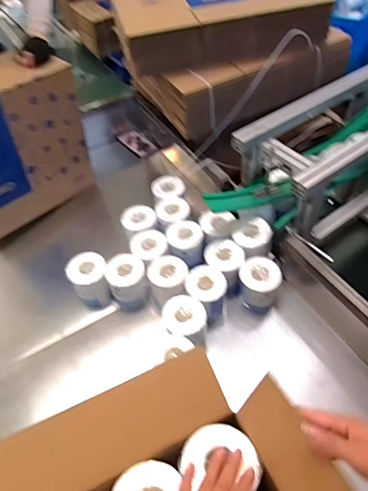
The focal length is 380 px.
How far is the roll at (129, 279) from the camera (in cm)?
102.9
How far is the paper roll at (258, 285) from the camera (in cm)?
99.3
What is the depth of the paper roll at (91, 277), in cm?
103.3
